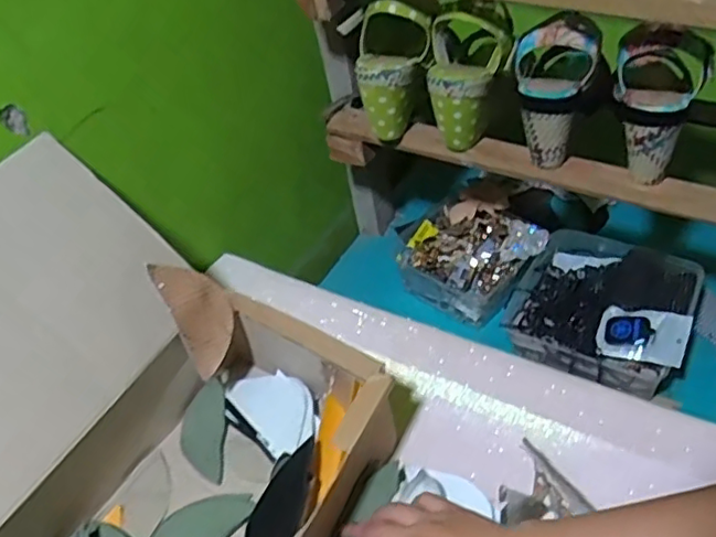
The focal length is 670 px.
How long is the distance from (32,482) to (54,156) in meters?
0.254

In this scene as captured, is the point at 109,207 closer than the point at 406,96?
Yes

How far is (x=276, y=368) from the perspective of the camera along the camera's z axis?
0.690 meters

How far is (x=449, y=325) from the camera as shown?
87.4 cm

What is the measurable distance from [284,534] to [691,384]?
484mm

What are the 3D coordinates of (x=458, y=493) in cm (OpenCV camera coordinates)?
(8.7, 19.5, 57.3)

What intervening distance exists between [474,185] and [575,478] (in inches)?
20.95

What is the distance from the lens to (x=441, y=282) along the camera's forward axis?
843 millimetres

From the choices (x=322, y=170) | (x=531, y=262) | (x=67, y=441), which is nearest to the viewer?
(x=67, y=441)

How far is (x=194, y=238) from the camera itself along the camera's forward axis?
0.793 m

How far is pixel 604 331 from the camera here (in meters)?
0.739

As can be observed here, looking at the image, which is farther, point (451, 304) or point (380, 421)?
point (451, 304)

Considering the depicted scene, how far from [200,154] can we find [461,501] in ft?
1.538

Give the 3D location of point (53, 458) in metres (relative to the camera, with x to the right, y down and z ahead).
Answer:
(-0.237, 0.149, 0.554)

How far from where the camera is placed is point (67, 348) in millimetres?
572

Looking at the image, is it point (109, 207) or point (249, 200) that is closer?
point (109, 207)

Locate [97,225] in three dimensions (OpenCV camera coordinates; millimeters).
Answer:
(-212, -35, 582)

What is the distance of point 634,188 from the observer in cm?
63.3

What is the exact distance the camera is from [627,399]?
58.8 centimetres

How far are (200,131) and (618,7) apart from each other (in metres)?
0.456

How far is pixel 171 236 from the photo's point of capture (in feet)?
2.521

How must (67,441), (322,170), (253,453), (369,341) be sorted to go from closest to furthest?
(67,441)
(253,453)
(369,341)
(322,170)

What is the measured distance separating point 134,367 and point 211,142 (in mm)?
300
